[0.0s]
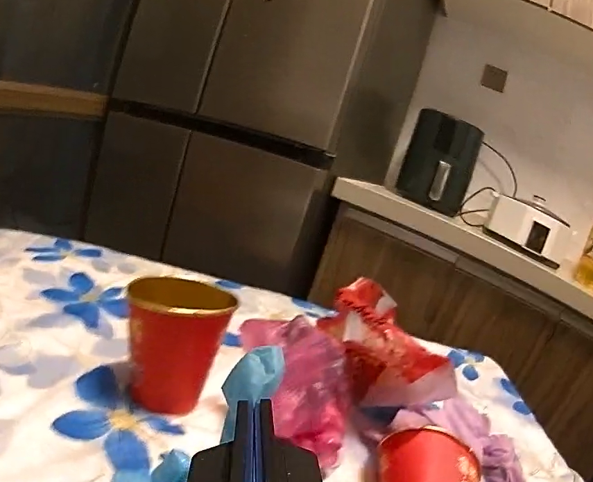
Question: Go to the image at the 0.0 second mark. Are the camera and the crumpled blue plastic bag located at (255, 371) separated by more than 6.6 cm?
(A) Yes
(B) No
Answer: A

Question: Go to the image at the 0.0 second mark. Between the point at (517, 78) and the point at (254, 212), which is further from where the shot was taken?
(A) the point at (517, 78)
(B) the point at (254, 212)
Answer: A

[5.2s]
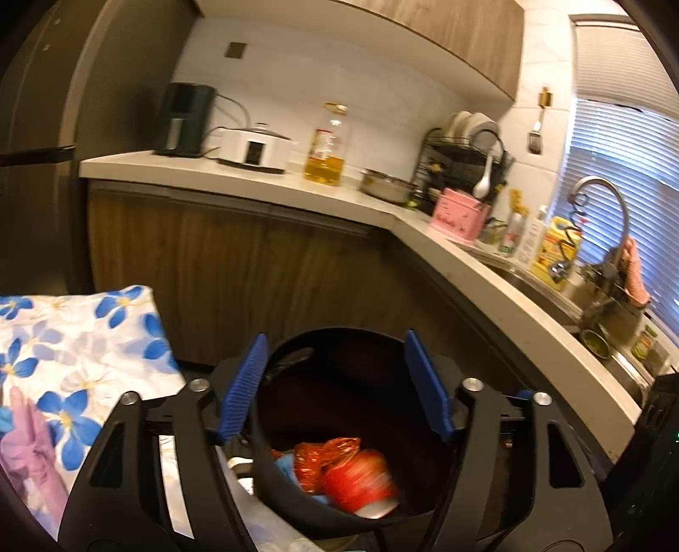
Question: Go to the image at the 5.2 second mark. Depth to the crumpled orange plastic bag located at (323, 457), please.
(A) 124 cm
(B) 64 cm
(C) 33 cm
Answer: C

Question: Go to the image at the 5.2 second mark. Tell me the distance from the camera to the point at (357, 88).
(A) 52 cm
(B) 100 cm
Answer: B

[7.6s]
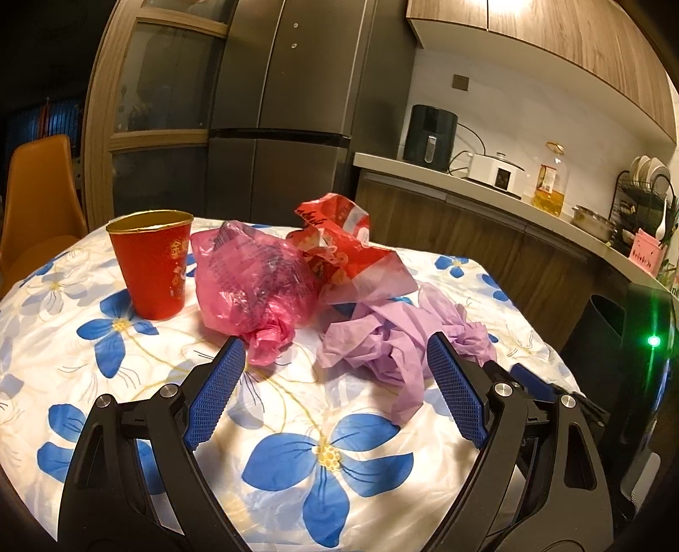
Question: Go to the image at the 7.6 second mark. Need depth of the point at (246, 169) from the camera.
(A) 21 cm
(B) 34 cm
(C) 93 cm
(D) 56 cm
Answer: C

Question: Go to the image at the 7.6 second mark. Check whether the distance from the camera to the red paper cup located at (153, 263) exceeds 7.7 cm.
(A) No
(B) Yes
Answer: B

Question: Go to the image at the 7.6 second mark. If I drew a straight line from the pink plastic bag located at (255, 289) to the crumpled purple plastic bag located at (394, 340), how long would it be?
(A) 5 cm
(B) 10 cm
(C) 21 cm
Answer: B

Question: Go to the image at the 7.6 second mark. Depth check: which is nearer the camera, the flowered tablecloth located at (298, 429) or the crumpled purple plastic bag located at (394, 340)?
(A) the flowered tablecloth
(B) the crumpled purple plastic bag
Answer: A

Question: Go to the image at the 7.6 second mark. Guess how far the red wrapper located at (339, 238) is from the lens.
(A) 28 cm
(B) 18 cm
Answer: B

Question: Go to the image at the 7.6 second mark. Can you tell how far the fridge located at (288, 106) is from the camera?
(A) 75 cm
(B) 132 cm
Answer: A

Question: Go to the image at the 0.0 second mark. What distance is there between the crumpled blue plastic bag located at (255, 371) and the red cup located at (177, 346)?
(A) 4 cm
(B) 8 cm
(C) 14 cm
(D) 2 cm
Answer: C

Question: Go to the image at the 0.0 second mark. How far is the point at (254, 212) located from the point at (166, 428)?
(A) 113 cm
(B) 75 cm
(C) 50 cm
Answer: B

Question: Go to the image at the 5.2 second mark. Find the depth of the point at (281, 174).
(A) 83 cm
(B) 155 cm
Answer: A

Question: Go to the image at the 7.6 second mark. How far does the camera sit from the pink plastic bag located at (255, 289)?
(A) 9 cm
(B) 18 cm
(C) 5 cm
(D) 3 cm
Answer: B

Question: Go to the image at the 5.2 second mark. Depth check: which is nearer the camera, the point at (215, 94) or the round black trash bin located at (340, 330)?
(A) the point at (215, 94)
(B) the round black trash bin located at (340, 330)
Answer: B

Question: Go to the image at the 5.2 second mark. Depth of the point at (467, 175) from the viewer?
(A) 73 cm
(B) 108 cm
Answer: B

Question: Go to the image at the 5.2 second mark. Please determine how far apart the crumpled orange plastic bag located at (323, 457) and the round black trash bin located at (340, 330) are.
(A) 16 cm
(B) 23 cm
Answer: B

